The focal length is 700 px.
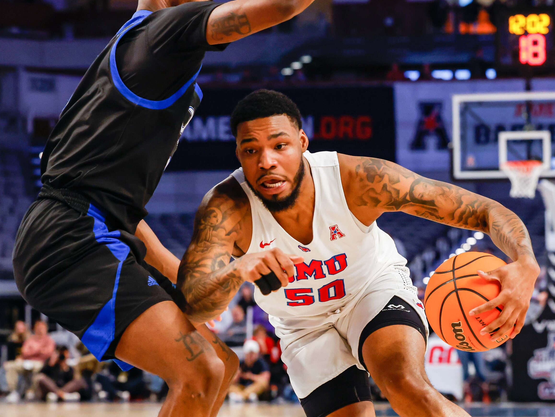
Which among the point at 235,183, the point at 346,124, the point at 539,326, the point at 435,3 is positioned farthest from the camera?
the point at 435,3

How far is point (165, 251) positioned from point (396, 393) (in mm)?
1335

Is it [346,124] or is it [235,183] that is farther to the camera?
[346,124]

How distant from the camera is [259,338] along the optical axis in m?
10.3

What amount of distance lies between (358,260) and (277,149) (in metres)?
0.74

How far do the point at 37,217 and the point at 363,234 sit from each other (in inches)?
64.4

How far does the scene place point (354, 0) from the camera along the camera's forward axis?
2109 cm

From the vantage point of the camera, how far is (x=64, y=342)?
12616 mm

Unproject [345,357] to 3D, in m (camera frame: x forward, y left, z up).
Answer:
(3.64, -0.35, -0.77)

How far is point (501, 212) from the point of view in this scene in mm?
3275

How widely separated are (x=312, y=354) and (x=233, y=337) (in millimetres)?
7704

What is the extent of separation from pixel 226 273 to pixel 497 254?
10.4m

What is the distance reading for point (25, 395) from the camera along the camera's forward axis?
435 inches

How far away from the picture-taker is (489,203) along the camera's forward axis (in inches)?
133

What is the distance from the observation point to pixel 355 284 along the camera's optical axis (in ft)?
11.9

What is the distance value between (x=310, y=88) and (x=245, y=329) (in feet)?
20.7

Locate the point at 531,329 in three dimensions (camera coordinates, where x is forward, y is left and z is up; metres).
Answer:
(9.47, -3.42, -1.64)

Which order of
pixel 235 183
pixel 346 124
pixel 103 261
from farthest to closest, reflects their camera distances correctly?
pixel 346 124, pixel 235 183, pixel 103 261

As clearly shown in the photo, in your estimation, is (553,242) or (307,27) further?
(307,27)

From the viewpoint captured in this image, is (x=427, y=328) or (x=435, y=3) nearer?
(x=427, y=328)

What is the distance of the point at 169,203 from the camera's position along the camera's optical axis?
62.5 feet

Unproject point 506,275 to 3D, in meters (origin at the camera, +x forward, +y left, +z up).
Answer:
(2.87, -0.94, -0.27)

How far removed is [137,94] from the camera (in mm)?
2688
